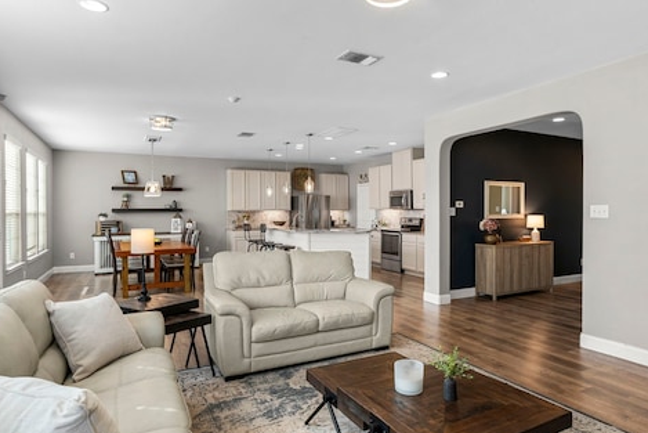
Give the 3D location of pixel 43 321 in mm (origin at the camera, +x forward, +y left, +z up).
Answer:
(2280, 1416, -532)

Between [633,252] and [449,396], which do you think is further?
[633,252]

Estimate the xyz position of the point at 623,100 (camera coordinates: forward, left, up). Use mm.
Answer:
(3705, -2601, 1006)

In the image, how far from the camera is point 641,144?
142 inches

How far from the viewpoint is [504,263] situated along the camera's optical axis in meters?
6.27

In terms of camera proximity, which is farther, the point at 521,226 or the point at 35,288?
the point at 521,226

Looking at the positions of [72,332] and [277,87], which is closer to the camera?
[72,332]

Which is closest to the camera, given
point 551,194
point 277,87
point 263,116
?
point 277,87

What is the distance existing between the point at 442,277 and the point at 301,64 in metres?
3.44

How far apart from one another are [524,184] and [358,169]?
5089 mm

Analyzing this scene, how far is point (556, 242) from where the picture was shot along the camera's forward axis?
24.6ft

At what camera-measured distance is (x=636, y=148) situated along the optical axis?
3639 mm

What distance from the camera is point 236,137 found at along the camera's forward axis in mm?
7776

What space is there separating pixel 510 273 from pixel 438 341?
2.65 m

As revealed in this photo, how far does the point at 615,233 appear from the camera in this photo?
381cm

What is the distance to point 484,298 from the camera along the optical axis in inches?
249

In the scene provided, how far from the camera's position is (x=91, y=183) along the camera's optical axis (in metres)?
9.63

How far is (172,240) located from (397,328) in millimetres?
6344

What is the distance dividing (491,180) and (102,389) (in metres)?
6.02

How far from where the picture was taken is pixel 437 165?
19.3ft

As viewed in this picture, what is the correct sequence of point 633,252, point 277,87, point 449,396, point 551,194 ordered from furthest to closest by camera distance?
point 551,194, point 277,87, point 633,252, point 449,396

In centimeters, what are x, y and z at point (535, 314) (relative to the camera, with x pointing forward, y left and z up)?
(534, -263, -122)

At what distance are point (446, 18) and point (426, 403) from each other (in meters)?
2.43
